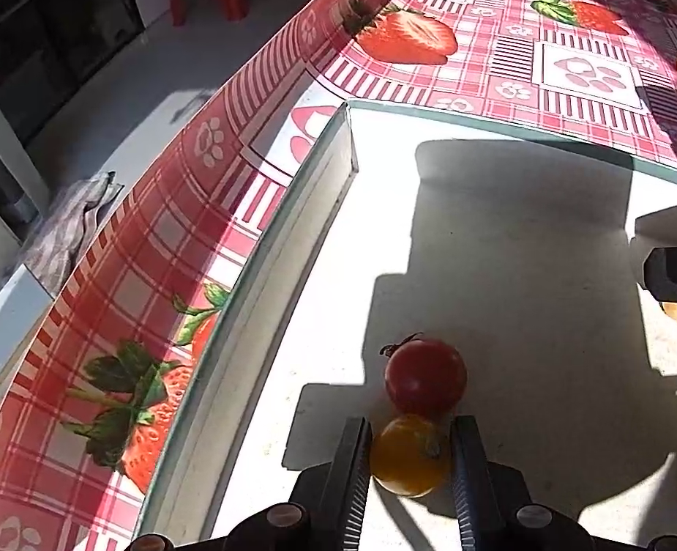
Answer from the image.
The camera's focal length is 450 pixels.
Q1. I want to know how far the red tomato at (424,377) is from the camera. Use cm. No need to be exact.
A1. ~12 centimeters.

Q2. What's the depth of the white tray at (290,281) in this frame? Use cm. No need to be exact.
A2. ~15 centimeters.

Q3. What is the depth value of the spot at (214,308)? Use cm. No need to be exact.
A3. ~15 centimeters.

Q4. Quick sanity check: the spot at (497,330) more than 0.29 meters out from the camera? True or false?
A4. False.

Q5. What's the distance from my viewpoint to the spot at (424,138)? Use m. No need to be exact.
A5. ~0.17 meters.

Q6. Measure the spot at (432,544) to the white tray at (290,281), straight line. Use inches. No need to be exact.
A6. ~4 inches.

